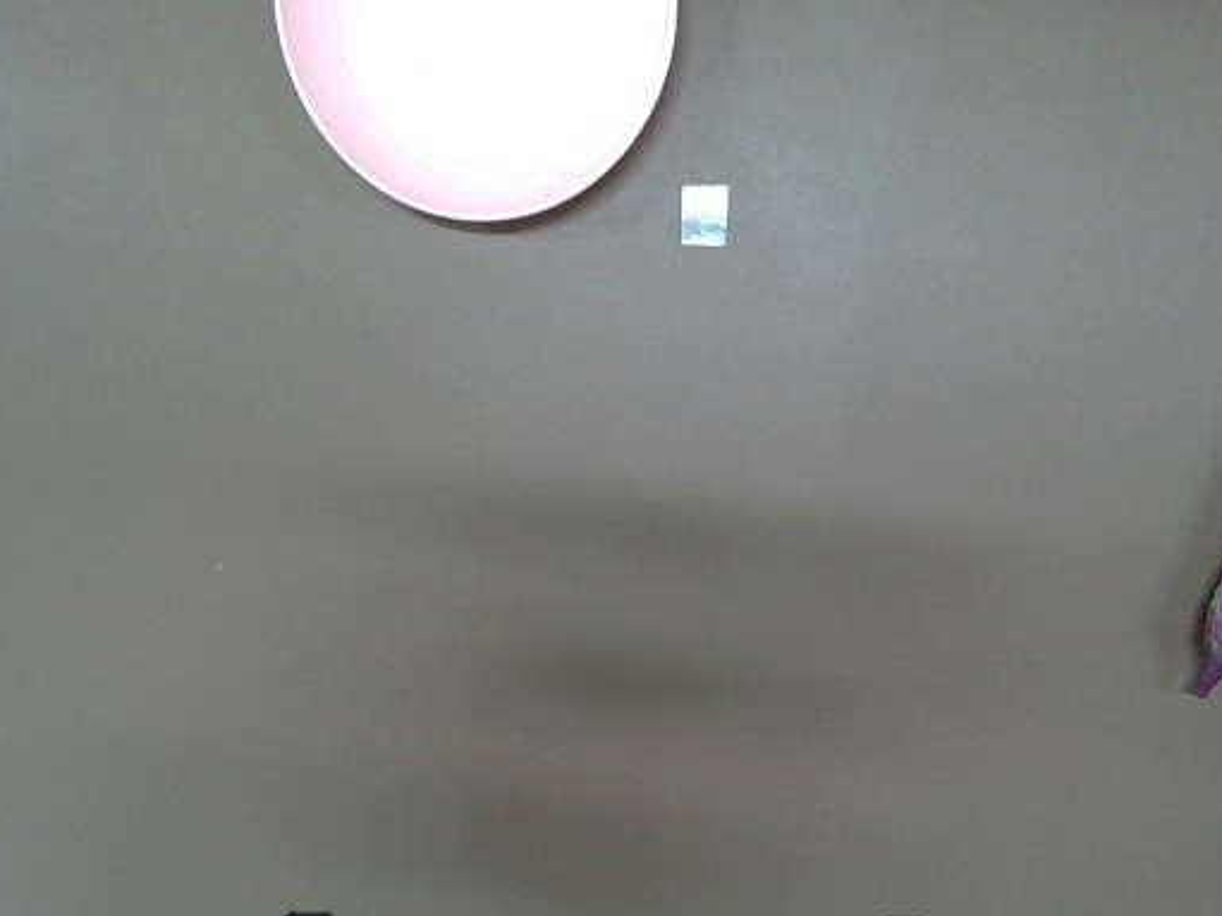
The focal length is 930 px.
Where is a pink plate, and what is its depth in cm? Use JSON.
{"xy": [479, 108], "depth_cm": 47.7}
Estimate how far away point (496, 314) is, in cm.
51.0
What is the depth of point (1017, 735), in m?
0.56
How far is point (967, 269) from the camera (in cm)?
49.1
